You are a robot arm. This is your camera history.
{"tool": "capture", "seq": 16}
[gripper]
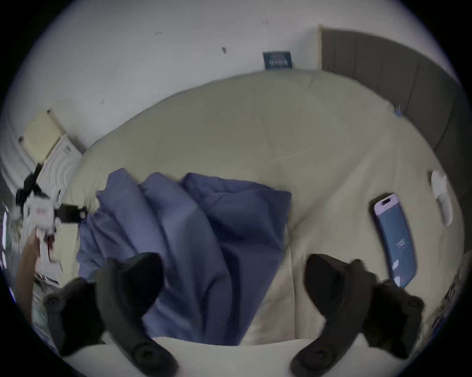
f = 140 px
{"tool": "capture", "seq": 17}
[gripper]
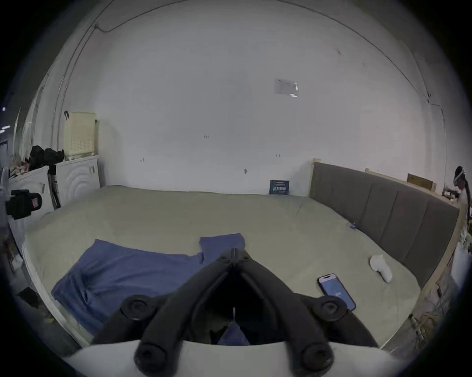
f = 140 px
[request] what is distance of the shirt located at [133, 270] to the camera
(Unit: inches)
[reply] 11.6
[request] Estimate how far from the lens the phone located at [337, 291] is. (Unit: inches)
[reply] 10.1
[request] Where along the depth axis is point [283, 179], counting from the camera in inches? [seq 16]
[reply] 7.2
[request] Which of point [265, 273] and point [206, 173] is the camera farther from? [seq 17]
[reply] point [206, 173]
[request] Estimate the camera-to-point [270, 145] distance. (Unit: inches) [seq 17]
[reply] 44.1
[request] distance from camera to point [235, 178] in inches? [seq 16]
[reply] 7.9
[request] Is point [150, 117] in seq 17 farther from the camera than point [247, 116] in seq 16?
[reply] Yes
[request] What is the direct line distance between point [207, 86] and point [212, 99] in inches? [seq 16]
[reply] 9.1
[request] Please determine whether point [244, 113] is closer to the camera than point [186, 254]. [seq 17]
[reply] No
